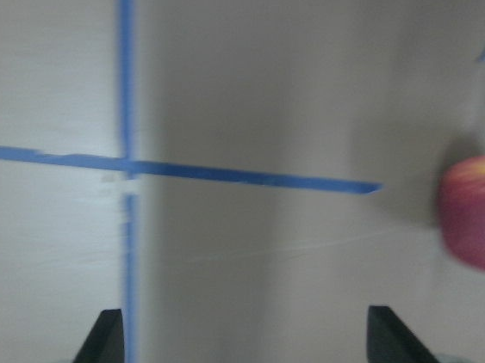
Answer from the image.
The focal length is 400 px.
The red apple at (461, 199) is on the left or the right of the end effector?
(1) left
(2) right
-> (2)
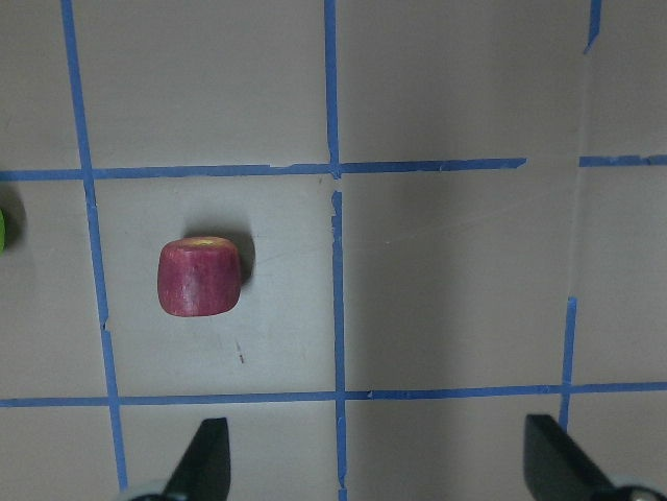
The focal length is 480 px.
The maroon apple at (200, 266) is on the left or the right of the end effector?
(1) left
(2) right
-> (1)
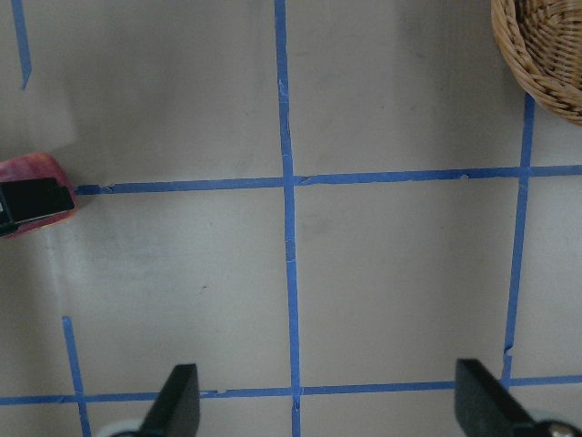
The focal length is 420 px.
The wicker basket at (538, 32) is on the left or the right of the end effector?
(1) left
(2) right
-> (2)
